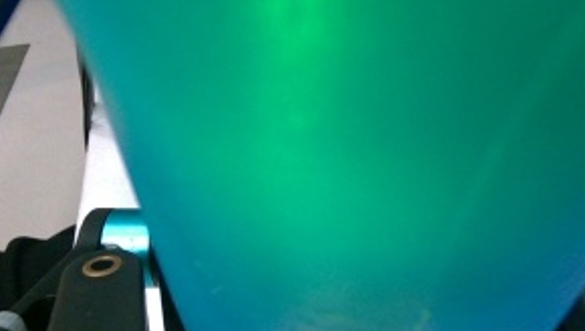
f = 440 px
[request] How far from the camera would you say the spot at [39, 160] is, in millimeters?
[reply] Approximately 1111 millimeters.
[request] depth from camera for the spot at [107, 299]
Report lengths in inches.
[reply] Somewhere near 2.6 inches.
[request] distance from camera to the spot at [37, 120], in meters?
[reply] It's roughly 1.208 meters from the lens.
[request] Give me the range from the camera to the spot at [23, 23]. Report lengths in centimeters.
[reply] Somewhere near 154.5 centimeters.
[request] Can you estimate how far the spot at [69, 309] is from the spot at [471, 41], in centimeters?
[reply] That's roughly 6.3 centimeters.
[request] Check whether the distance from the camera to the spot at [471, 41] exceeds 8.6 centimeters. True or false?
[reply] False
